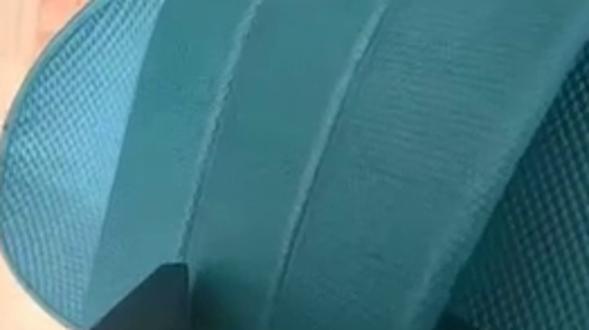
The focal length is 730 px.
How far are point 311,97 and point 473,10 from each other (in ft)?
0.078

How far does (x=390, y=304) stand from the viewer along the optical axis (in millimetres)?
91

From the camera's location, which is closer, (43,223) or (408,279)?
(408,279)

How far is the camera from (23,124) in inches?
5.84

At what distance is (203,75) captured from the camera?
0.377ft

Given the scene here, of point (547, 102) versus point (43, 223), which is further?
point (43, 223)

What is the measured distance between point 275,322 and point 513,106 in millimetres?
43

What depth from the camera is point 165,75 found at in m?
0.121

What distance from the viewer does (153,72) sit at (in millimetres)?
122

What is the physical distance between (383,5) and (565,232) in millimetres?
40

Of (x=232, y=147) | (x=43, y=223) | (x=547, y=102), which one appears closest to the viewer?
(x=547, y=102)

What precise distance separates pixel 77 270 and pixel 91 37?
4.7cm

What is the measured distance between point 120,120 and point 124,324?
0.062 metres

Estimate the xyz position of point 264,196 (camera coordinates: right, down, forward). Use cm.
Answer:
(-0.5, 0.5, 10.6)

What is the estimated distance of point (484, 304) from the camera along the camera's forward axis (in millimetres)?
111

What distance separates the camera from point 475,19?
0.094 meters

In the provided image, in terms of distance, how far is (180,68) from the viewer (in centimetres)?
11.8

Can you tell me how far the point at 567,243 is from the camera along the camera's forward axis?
10.7 centimetres

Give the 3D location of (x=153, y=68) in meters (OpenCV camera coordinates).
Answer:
(-0.024, -0.016, 0.123)

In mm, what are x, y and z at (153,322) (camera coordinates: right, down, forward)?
(-16, 18, 81)

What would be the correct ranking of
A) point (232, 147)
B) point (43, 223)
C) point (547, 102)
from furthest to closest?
point (43, 223), point (232, 147), point (547, 102)

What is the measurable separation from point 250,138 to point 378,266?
0.027 meters
